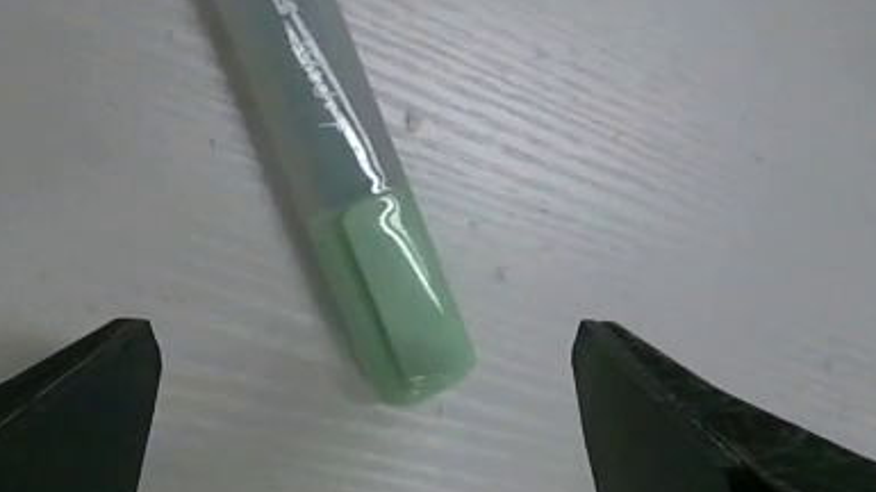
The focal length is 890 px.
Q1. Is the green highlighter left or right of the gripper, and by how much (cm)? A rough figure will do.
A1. 1 centimetre to the left

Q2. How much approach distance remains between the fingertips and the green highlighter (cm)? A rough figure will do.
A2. 4 centimetres

